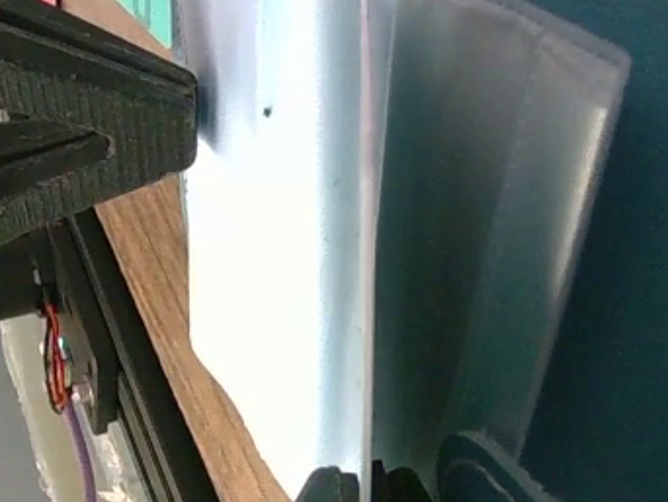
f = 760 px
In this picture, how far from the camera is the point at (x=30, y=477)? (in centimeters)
342.3 cm from the camera.

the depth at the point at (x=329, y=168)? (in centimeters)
Approximately 10.3 cm.

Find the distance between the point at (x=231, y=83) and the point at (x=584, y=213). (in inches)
Roughly 2.8 in.

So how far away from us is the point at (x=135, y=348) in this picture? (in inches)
It's roughly 12.5 in from the lens.

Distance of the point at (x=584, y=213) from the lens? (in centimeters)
Maybe 7.0 cm.

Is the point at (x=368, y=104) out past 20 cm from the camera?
no

